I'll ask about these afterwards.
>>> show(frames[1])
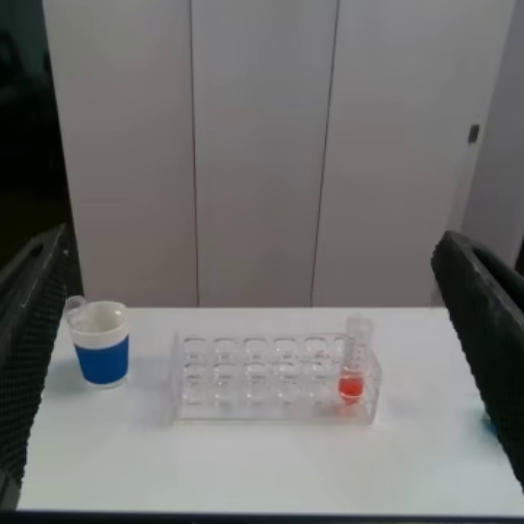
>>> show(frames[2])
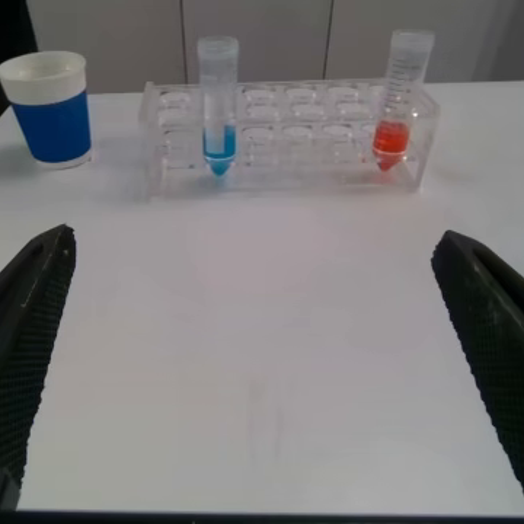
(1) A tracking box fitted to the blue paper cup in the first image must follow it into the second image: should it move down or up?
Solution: up
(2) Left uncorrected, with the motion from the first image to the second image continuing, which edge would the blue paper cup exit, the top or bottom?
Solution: top
